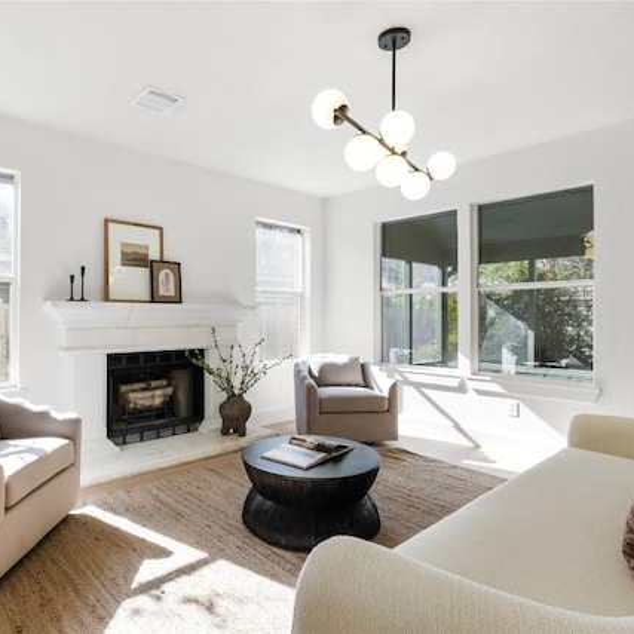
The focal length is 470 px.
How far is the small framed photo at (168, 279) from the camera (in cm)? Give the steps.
Edge pixels: (165, 260), (165, 303)
Actual size ≈ 38.8 cm
Size in the image = 303 − 260 = 43 px
Distance = focal length × actual size ÷ size in the image = 470 × 38.8 ÷ 43 = 424.1 cm
